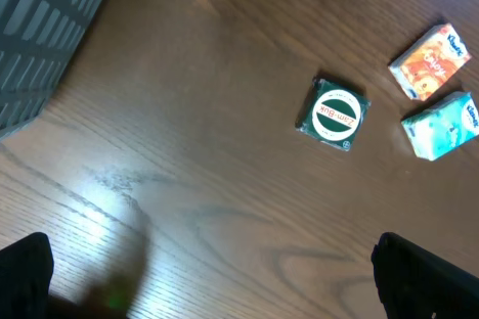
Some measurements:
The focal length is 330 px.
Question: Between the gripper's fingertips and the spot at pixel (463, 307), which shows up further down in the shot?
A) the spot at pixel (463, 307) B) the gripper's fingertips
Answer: A)

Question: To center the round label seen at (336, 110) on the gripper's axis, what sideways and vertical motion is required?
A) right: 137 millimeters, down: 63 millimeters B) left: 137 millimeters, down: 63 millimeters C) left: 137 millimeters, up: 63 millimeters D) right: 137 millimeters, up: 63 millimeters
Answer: A)

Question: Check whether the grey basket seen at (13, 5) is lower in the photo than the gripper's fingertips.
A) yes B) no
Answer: B)

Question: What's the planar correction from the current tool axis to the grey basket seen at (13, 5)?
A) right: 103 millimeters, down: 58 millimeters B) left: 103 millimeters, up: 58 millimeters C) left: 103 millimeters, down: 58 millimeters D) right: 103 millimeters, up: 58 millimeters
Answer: B)

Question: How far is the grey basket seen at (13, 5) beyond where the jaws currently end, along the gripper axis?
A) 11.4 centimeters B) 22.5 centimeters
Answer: A)

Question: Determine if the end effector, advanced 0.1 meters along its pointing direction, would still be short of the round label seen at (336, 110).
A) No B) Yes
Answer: B)

